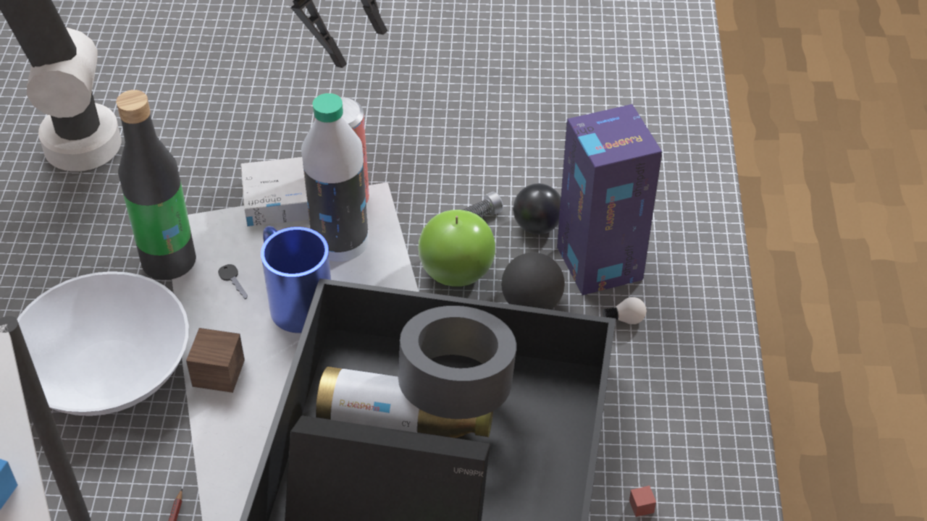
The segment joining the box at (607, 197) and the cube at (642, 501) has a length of 0.30 m.
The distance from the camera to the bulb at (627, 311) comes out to 1.44 m.
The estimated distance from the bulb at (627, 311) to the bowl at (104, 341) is 0.54 m.
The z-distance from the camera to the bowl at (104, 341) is 1.44 m.
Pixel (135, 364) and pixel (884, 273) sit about 1.67 m from each other.
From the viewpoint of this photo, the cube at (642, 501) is 1.29 m away.
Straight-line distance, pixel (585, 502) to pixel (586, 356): 0.22 m.
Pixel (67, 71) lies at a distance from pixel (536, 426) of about 0.64 m.
